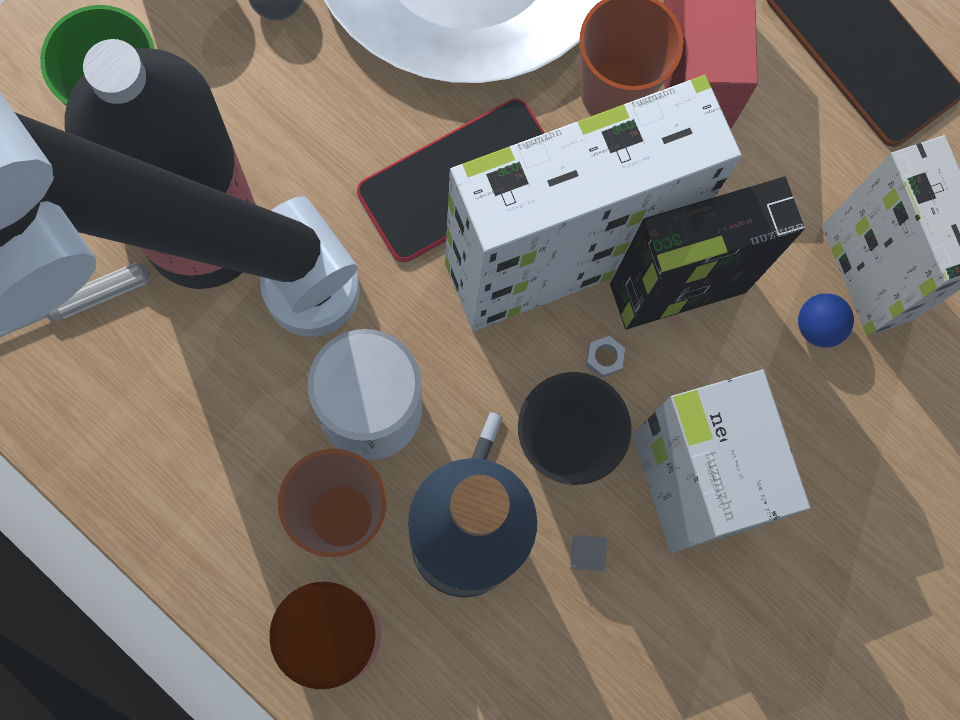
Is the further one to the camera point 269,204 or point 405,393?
point 269,204

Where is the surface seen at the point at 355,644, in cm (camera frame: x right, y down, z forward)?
(-7.7, 17.6, 88.7)

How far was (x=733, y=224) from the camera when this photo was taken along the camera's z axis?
0.897 m

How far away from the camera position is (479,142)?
3.518 ft

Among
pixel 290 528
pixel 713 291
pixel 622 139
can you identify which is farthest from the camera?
pixel 713 291

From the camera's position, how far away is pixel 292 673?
34.73 inches

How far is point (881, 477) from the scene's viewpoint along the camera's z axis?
104.3cm

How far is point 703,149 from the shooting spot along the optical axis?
2.800 feet

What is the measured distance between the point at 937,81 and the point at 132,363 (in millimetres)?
643

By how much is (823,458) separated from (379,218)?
1.214ft

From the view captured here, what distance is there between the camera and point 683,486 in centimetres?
91.6

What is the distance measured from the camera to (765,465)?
2.862 feet

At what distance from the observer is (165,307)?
104.8 cm

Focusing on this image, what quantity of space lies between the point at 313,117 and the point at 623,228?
0.288m

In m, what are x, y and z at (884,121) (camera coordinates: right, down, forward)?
(0.308, -0.181, 1.087)

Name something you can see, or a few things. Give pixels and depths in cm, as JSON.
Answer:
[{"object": "box", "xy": [579, 198], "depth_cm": 84.5}]

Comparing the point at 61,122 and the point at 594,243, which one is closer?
the point at 594,243

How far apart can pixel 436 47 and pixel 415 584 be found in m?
0.402
